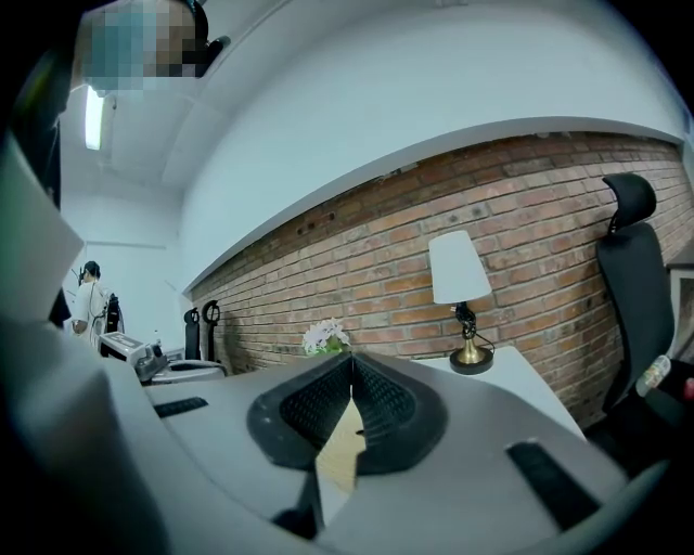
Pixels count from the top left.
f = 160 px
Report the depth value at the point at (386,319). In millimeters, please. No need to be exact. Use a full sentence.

The estimated depth of the point at (386,319) from the camera is 595mm.

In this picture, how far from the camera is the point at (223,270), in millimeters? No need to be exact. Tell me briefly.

The camera is separated from the point at (223,270) by 1213mm.

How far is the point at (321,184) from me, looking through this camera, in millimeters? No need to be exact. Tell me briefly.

From the lens, the point at (321,184) is about 554mm away.

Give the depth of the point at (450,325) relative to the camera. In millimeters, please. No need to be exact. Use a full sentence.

The camera's distance to the point at (450,325) comes out to 493mm.

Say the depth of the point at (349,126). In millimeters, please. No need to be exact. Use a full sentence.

Relative to the camera, the point at (349,126) sits at a depth of 501mm.

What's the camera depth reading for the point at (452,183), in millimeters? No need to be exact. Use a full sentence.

The distance from the camera to the point at (452,183) is 480mm.

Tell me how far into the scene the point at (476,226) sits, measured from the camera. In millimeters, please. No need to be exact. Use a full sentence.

From the viewpoint of this photo, the point at (476,226) is 453mm away.

